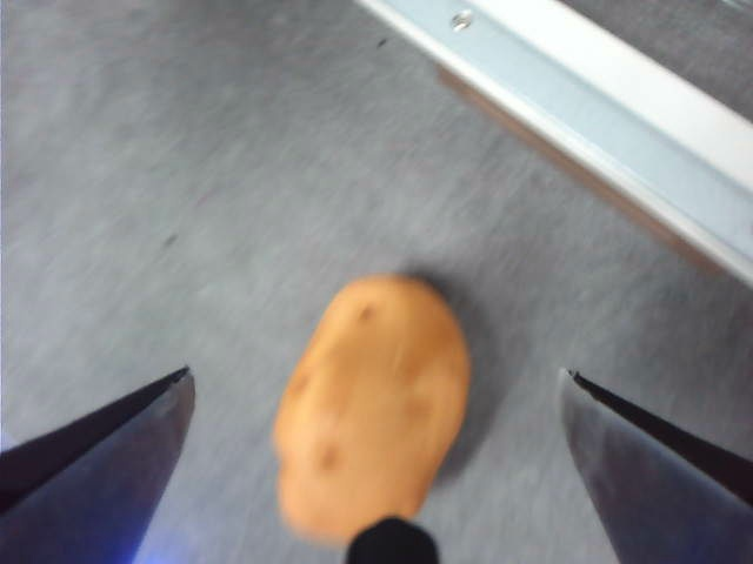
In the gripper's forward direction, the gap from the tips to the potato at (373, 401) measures 2.7 centimetres.
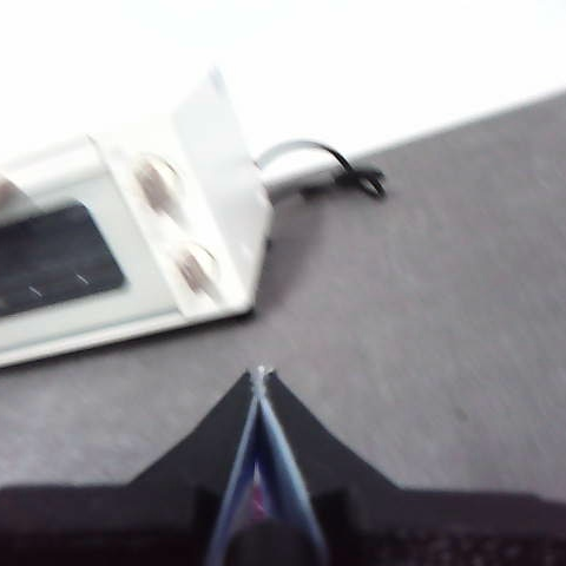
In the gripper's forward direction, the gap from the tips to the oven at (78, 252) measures 31.8 centimetres.
